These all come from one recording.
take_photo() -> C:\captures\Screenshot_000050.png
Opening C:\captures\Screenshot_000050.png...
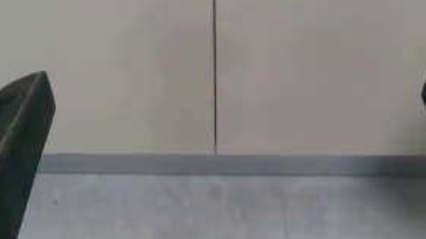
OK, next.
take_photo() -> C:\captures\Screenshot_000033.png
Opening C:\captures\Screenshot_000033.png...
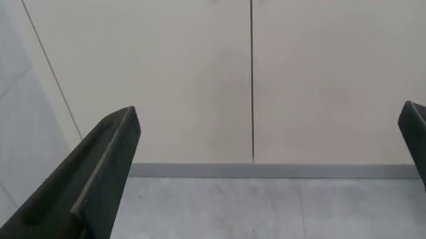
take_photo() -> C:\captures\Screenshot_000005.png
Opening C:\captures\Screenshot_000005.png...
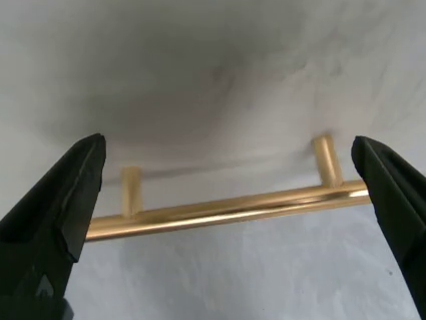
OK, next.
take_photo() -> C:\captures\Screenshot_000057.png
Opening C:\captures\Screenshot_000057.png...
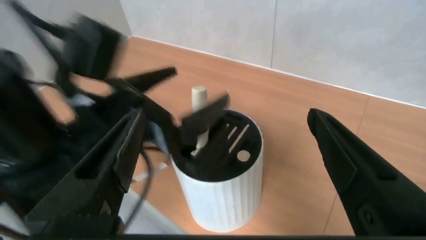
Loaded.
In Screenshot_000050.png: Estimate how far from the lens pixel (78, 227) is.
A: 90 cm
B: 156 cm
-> A: 90 cm
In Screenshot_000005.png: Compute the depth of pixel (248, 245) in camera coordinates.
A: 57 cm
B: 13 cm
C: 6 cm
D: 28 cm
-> A: 57 cm
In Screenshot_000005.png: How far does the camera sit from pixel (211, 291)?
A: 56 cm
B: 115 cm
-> A: 56 cm
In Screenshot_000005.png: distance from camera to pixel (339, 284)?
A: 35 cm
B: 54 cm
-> B: 54 cm
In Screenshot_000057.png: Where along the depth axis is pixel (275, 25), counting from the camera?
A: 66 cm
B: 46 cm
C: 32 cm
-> A: 66 cm
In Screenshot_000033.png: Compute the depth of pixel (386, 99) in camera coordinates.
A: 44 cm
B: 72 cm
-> B: 72 cm
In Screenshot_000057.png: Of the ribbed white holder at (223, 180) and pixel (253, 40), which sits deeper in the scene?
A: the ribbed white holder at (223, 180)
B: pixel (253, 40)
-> B: pixel (253, 40)
